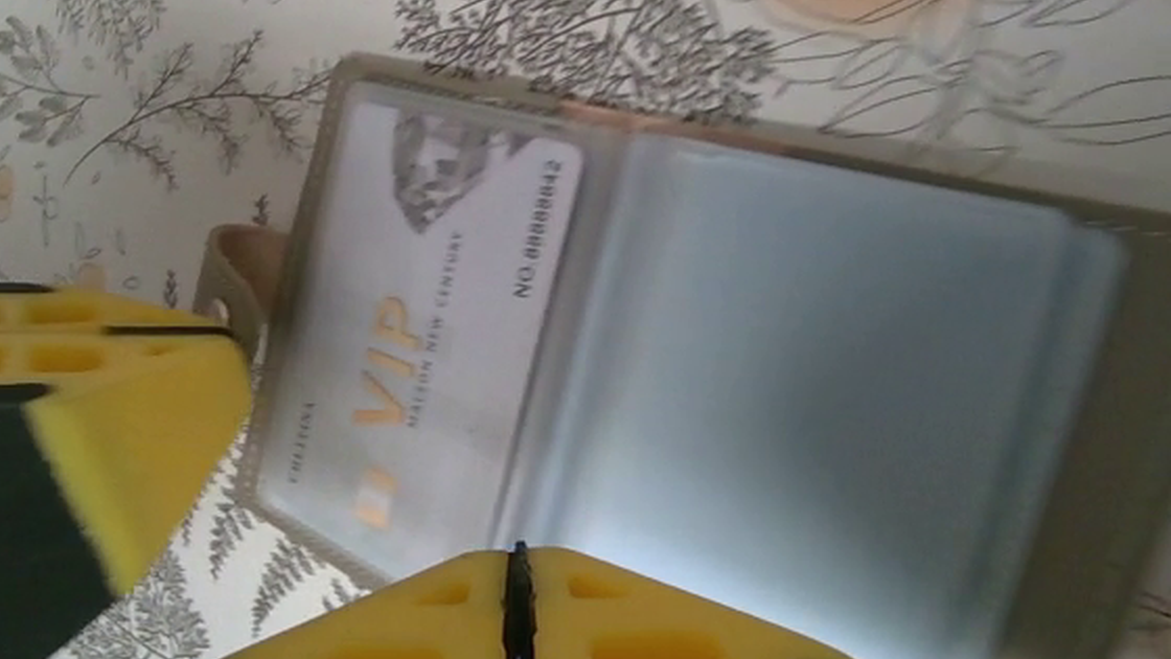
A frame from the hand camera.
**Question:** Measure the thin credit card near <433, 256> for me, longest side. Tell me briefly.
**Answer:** Approximately 0.092 m.

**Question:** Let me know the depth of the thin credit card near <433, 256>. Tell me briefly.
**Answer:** 0.164 m, roughly.

